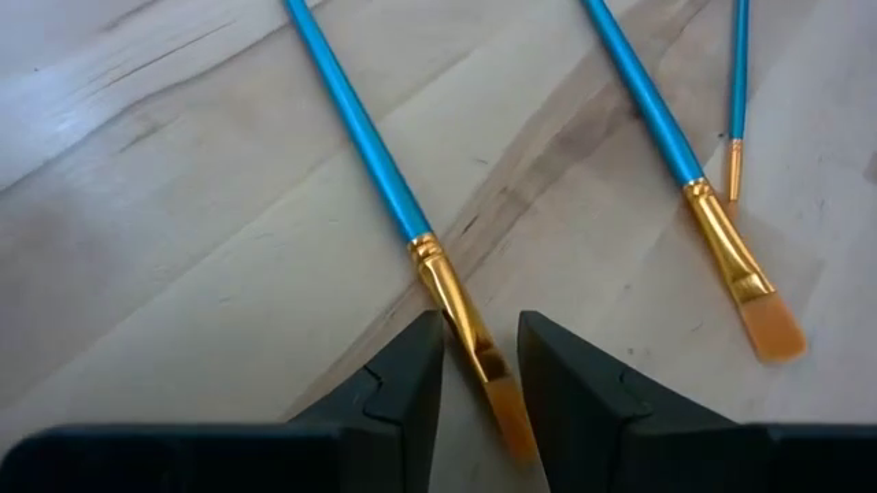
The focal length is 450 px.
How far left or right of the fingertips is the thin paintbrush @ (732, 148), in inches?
3 inches right
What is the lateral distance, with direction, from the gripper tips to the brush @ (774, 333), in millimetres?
64 millimetres right
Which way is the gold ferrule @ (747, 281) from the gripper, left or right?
right
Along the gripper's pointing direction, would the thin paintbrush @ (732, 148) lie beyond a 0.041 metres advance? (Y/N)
N
